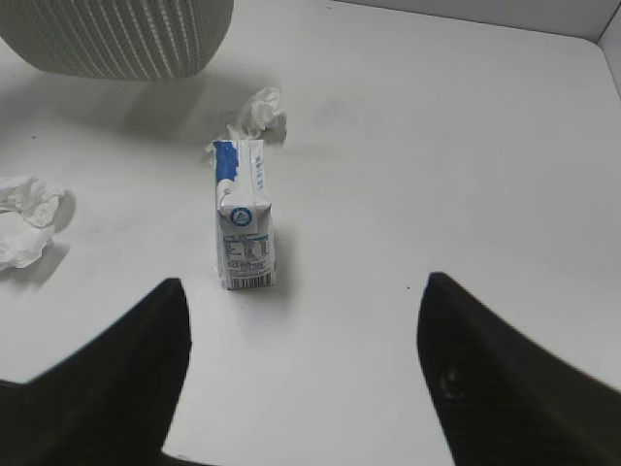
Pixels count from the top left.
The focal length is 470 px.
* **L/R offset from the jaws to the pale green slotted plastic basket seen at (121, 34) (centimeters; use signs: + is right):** -14.1
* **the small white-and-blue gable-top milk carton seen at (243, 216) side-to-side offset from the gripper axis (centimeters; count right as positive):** -3.7
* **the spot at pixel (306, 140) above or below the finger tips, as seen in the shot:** above
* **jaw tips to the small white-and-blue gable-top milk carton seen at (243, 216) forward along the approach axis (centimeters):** 16.4
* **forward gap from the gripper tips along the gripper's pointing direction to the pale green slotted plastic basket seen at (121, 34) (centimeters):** 30.8
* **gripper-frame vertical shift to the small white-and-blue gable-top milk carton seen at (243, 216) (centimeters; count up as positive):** -4.6
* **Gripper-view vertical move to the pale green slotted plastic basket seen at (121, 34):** up
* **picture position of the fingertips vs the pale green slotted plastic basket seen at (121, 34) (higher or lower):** lower
